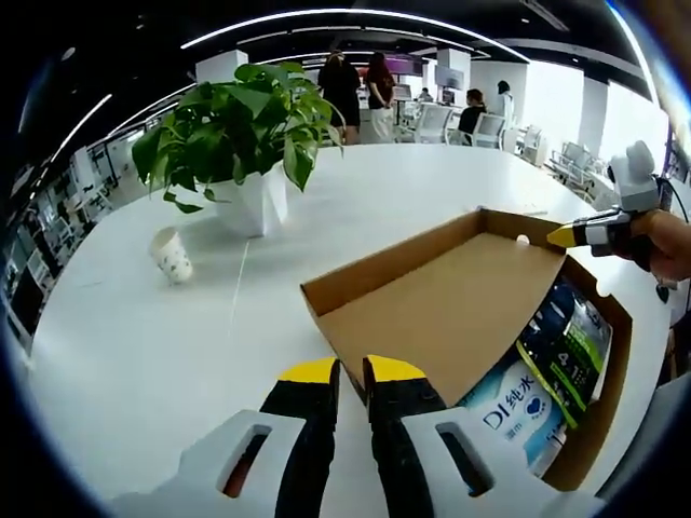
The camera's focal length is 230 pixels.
> What's the z-distance of the potted green plant at pixel x=244, y=139 from the camera in m? Return JSON.
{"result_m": 0.253}
> What's the z-distance of the blue-and-white wipes pack at pixel x=517, y=417 from the camera in m? Return JSON.
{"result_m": 0.118}
> What's the z-distance of the point at x=409, y=95 from the camera in m? Return JSON.
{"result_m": 2.711}
